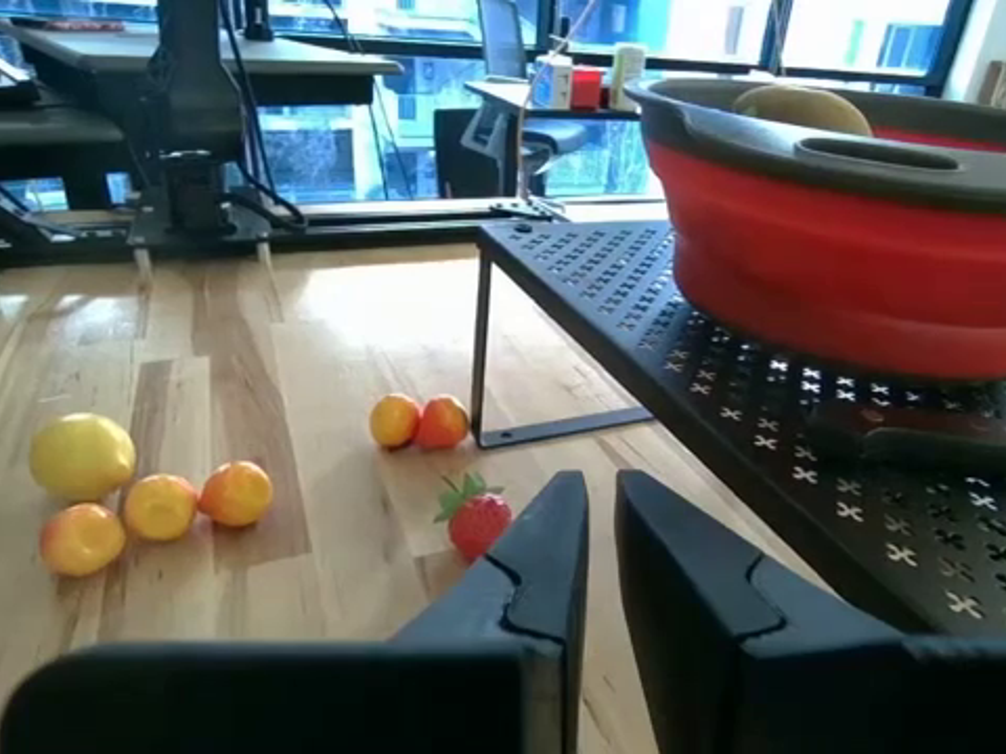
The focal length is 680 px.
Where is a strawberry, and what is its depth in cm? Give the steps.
Position in the image: (474, 509)
Opposite edges: (448, 528), (499, 488)
Size in the image = √((499 - 448)² + (528 - 488)²) = 65 px
Physical size ≈ 3.1 cm
Depth = focal length · physical size / size in the image = 680 · 3.1 / 65 = 32.4 cm
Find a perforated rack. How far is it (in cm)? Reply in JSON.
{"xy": [973, 556], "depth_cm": 15.2}
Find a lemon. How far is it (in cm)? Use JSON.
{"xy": [82, 451], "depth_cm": 32.9}
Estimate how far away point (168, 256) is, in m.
0.655
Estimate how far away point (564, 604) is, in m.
0.064
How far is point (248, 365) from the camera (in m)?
0.488
